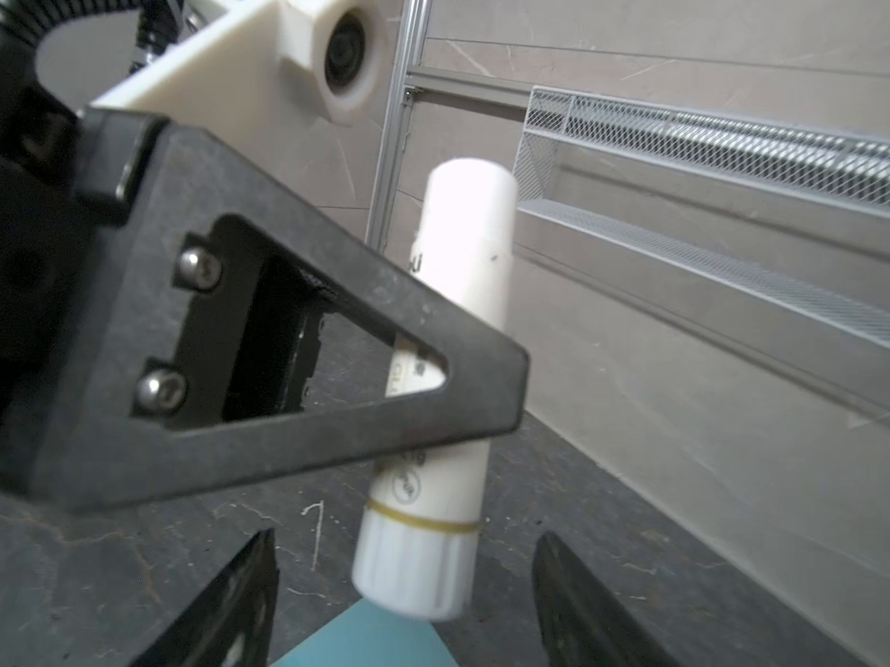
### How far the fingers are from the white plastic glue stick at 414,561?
2.5 cm

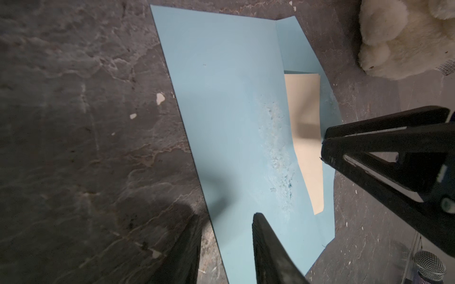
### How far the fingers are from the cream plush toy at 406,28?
34.3 cm

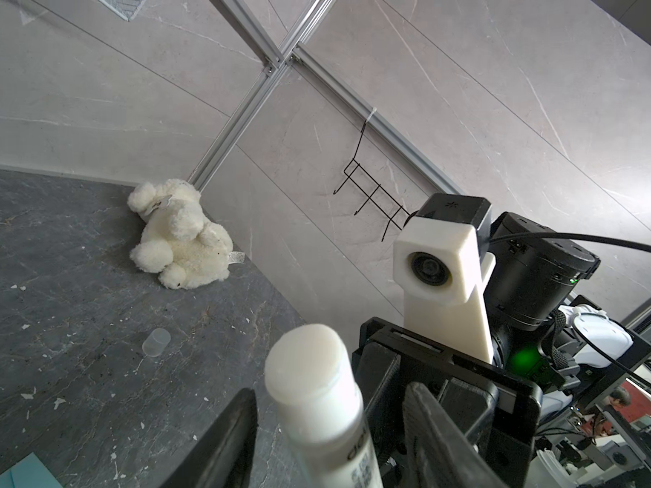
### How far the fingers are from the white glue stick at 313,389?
2.9 cm

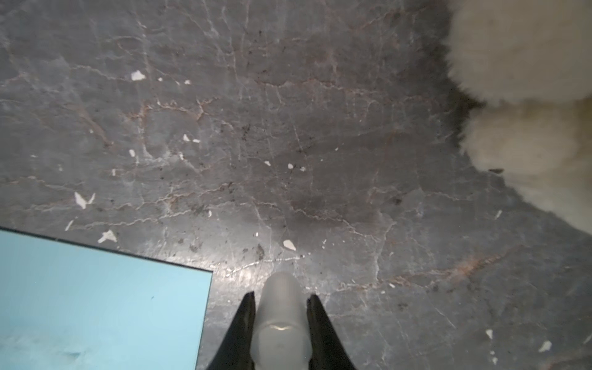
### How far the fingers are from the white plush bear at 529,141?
13.3 cm

